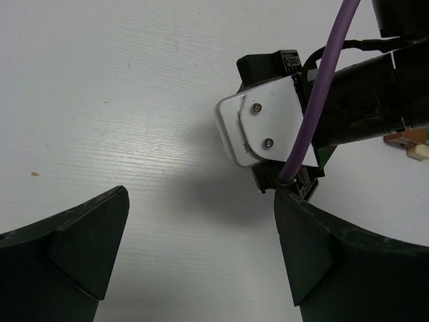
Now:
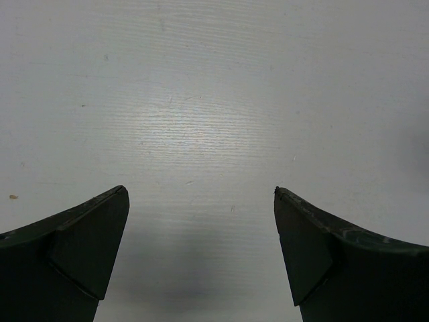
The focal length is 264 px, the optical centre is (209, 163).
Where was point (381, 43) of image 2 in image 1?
hidden
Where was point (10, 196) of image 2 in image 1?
[32, 173]
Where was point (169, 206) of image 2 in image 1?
[172, 193]
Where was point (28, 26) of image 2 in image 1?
[65, 33]
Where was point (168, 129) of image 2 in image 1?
[176, 129]
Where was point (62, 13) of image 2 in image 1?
[94, 26]
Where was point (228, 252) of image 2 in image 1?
[220, 237]
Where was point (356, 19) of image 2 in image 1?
hidden
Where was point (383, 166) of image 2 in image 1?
[345, 175]
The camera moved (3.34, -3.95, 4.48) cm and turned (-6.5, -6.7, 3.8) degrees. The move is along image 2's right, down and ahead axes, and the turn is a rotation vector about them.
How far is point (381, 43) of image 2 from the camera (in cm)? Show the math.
Match in image 1: hidden, so can't triangulate
Estimated depth: about 30.0 cm
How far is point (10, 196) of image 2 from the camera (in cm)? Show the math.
Match in image 1: (32, 173)
Lens distortion: small
With the camera's turn undone = (32, 173) rotated by (6.5, 6.7, -3.8) degrees = (74, 153)
Parallax in x = 74 - 10 = 64 px
Pixels from centre = 74 - 209 = -135 px
Depth = (focal length * move right - pixels from centre * move ahead) / parallax = (264 * 3.34 - (-135) * 4.48) / 64 = (881.76 - (-604.8)) / 64 = 1486.56 / 64 = 23.2 cm
